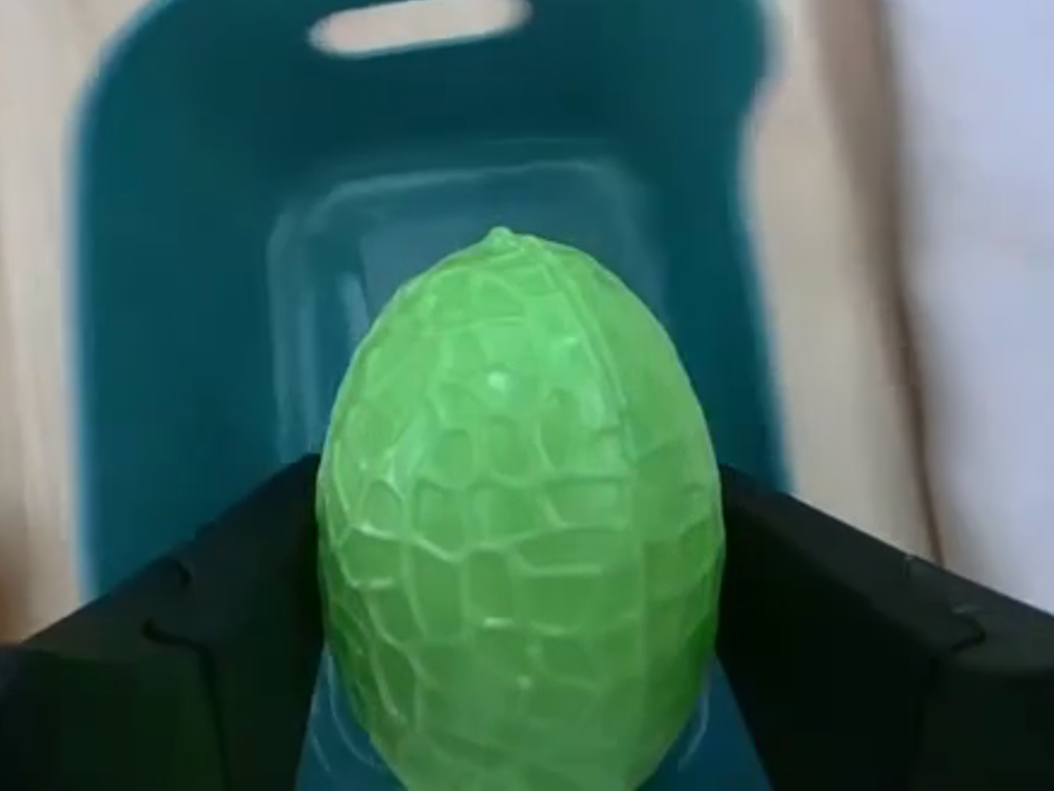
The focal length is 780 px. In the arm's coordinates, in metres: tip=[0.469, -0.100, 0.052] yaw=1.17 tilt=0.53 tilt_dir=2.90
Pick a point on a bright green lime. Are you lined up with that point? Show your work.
Bright green lime: pixel (517, 514)
Going straight down, the gripper lands at: (524, 500)
Offset right in the image ≈ -0.001 m
Offset up in the image ≈ -0.001 m
Image right, in the arm's axes = (cos(yaw), sin(yaw)) = (cos(1.17), sin(1.17)) = (0.390, 0.921)
Image up, in the arm's axes = (-sin(yaw), cos(yaw)) = (-0.921, 0.390)
Move = offset right · image right + offset up · image up = -0.001 · (0.390, 0.921) + (-0.001) · (-0.921, 0.390) = (0.001, -0.001) m
Goal = tip + move = (0.469, -0.100) + (0.001, -0.001) = (0.470, -0.101) m
Distance to move = √(0.001² + (-0.001)²) = 0.001 m
Lined up (within 0.02 m)? 0.001 < 0.02, so yes
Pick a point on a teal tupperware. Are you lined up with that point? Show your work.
Teal tupperware: pixel (170, 237)
Going straight down, the gripper lands at: (524, 500)
Offset right in the image ≈ -0.059 m
Offset up in the image ≈ 0.044 m
Image right, in the arm's axes = (cos(yaw), sin(yaw)) = (cos(1.17), sin(1.17)) = (0.390, 0.921)
Image up, in the arm's axes = (-sin(yaw), cos(yaw)) = (-0.921, 0.390)
Move = offset right · image right + offset up · image up = -0.059 · (0.390, 0.921) + 0.044 · (-0.921, 0.390) = (-0.064, -0.037) m
Goal = tip + move = (0.469, -0.100) + (-0.064, -0.037) = (0.405, -0.137) m
Distance to move = √((-0.064)² + (-0.037)²) = 0.074 m
Lined up (within 0.02 m)? 0.074 ≥ 0.02, so no
